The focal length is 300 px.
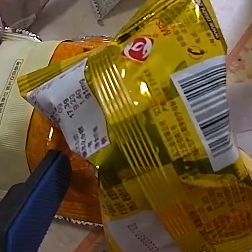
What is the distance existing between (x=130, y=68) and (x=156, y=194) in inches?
1.50

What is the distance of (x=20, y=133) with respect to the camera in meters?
0.12

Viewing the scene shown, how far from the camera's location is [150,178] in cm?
8.4

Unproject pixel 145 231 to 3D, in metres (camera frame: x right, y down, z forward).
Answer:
(0.005, 0.035, 0.094)

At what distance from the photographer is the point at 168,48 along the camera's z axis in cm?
8.5

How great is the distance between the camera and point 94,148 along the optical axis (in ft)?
0.28

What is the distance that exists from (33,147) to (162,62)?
0.219 ft

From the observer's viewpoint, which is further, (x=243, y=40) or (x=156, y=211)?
(x=243, y=40)

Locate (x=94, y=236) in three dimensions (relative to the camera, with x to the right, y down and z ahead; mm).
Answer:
(-18, 59, 149)

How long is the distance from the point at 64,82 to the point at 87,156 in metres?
0.03

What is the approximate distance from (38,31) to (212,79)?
16.9 cm

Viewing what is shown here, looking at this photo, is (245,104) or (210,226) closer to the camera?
(210,226)

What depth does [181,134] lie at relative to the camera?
0.08 meters

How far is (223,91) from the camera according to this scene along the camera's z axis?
8.1 cm

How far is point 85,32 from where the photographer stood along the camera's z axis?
0.20 meters

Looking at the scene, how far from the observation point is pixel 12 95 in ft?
0.42

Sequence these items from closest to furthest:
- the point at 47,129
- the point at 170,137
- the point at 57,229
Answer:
the point at 170,137, the point at 47,129, the point at 57,229
